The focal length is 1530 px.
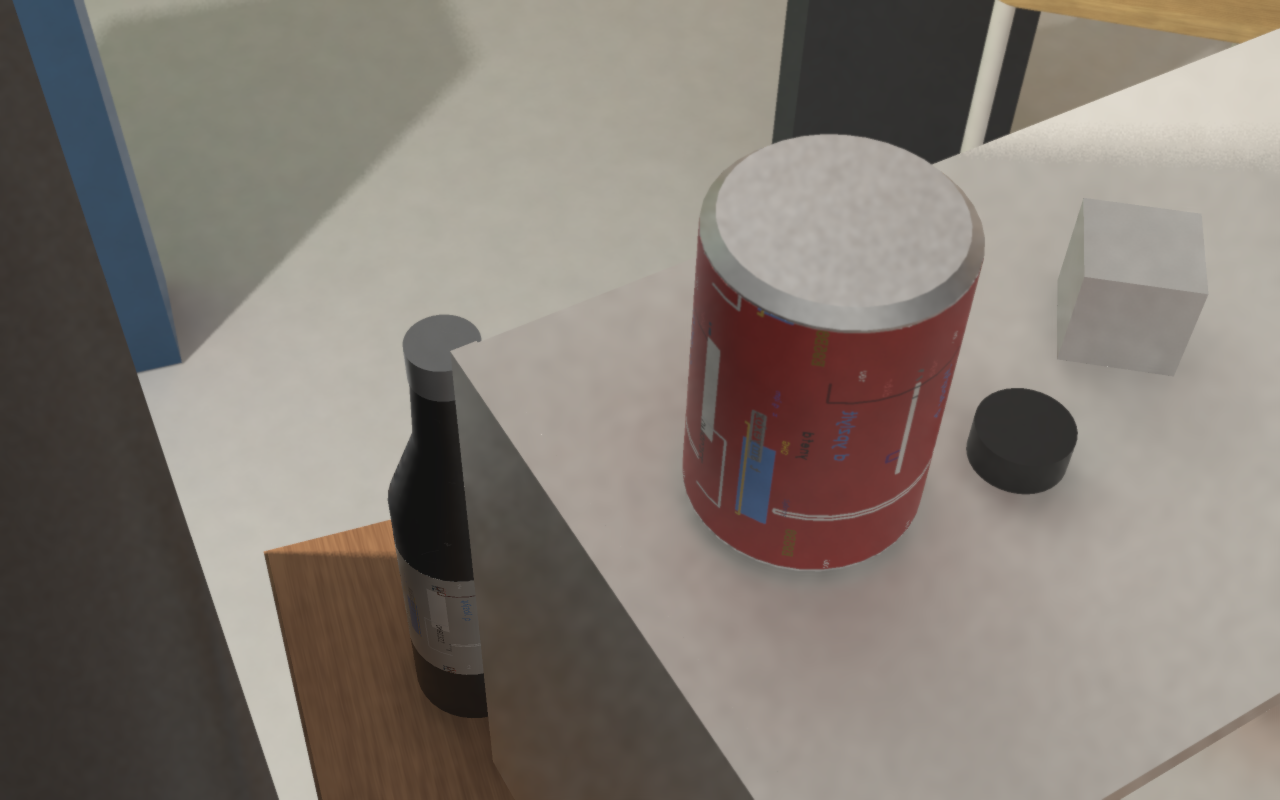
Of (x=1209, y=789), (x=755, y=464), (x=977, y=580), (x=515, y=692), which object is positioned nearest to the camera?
(x=755, y=464)

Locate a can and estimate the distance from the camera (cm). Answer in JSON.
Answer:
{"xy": [823, 346], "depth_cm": 37.9}

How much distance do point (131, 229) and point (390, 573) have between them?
4.233 feet

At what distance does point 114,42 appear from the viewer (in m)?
2.616

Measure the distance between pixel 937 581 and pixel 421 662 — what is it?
0.335 meters

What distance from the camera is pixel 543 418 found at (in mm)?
492

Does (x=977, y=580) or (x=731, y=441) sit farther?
(x=977, y=580)

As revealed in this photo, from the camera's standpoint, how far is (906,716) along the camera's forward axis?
424 millimetres

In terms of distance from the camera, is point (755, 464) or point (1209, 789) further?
point (1209, 789)

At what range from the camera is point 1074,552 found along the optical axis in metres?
0.462

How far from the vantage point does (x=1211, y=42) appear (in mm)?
2685

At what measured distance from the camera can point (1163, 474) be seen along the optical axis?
0.483 meters

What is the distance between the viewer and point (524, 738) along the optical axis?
0.639m

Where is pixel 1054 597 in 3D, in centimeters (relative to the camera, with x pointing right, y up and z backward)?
(12.2, -5.8, -45.1)

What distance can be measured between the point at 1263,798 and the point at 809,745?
389mm

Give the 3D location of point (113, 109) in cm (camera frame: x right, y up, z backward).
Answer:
(-66.9, 36.9, -195.0)

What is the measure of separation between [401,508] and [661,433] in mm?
185

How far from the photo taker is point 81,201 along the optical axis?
188.1cm
